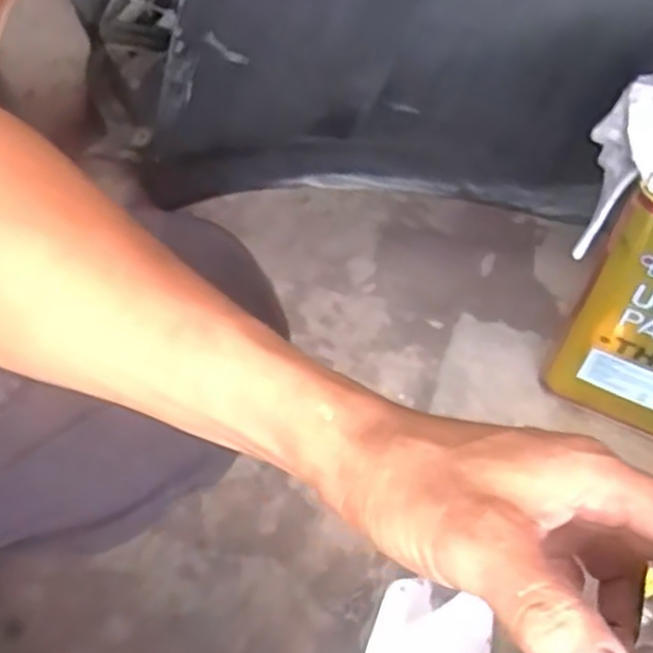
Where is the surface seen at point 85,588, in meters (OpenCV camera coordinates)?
(-0.172, 0.192, 0.590)

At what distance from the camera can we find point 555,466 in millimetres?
263

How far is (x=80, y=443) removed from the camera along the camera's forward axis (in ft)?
1.21

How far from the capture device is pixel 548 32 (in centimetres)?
52.8

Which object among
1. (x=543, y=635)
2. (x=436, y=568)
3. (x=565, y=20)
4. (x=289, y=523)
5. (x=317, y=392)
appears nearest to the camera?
(x=543, y=635)

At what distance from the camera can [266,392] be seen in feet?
0.96

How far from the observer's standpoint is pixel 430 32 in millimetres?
534

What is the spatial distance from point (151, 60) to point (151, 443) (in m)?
0.47

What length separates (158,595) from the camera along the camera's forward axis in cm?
58.6

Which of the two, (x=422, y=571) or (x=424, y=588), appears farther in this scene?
(x=424, y=588)

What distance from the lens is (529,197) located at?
61.1 cm

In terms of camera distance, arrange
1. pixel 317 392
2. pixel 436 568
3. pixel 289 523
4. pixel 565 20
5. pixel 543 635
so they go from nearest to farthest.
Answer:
1. pixel 543 635
2. pixel 436 568
3. pixel 317 392
4. pixel 565 20
5. pixel 289 523

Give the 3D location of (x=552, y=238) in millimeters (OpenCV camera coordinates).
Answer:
(193, -74, 669)

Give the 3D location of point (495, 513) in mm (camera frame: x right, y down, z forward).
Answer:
(54, 60, 246)

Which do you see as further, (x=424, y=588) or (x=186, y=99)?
(x=186, y=99)

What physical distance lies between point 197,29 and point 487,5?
0.697ft

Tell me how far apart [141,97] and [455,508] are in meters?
0.58

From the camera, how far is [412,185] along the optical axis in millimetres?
627

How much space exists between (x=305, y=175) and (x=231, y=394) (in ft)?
1.23

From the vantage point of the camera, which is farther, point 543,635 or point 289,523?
point 289,523

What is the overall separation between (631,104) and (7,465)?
1.145 feet

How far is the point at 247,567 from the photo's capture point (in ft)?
1.94

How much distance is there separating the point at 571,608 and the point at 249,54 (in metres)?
0.48
